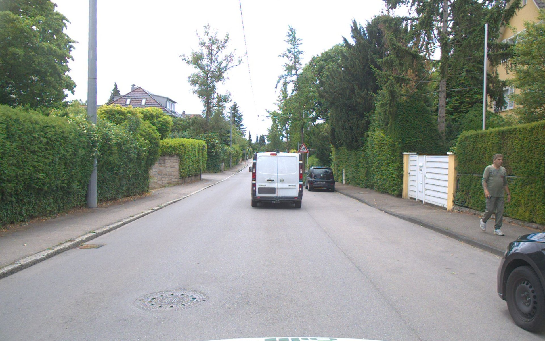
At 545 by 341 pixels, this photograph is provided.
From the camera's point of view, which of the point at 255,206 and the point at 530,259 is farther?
the point at 255,206

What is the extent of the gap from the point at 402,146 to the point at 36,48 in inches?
601

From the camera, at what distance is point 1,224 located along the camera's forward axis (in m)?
9.76

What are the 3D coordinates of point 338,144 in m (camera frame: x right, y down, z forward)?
(5.03, -1.80, 37.53)

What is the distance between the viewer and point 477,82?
22.7m

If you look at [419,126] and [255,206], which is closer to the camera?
[255,206]

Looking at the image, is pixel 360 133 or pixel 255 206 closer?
pixel 255 206

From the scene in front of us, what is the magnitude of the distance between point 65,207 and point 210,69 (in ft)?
141

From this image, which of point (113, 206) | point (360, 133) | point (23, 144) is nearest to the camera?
point (23, 144)

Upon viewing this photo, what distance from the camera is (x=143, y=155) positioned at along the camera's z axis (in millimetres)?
18827

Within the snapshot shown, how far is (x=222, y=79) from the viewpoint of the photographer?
190 feet

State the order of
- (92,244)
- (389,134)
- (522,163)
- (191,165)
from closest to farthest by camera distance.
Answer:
(92,244) → (522,163) → (389,134) → (191,165)

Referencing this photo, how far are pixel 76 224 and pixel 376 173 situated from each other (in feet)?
58.8

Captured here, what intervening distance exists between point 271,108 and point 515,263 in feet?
187

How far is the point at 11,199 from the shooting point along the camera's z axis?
9.95m

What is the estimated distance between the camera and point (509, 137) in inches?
478

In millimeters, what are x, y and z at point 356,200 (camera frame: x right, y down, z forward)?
(3592, 1409, 20659)

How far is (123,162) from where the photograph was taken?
16.9 meters

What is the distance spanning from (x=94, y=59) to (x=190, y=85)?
128 ft

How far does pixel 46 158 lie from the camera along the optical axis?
11028mm

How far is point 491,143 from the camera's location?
12901mm

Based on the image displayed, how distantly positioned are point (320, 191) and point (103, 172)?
14116mm

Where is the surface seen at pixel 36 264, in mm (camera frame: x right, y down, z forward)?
(-3906, 1497, 7455)
